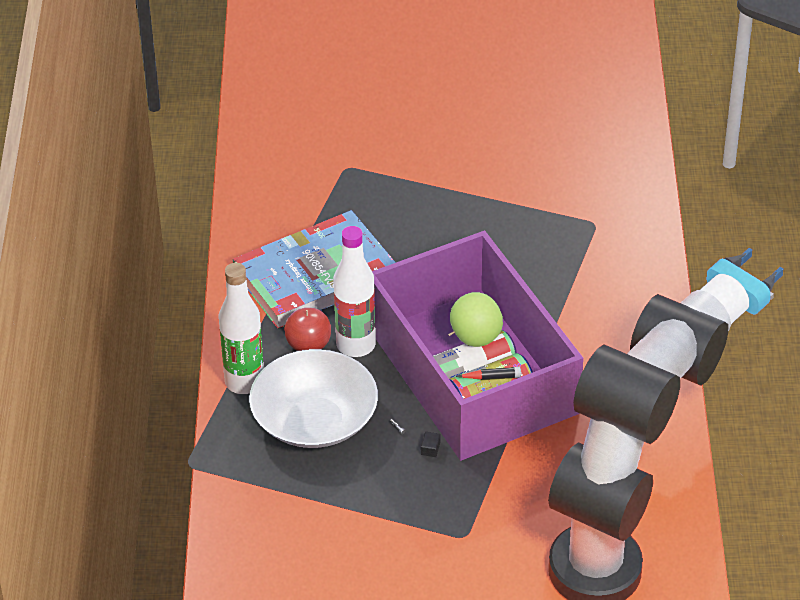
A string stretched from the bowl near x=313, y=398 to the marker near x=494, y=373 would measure 0.28 m.
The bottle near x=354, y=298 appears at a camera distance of 3.54 m.
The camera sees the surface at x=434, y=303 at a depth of 3.69 m.
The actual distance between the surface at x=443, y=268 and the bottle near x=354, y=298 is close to 0.18 m.
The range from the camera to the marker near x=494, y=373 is 3.49 m.
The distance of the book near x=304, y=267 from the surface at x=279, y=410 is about 0.28 m.
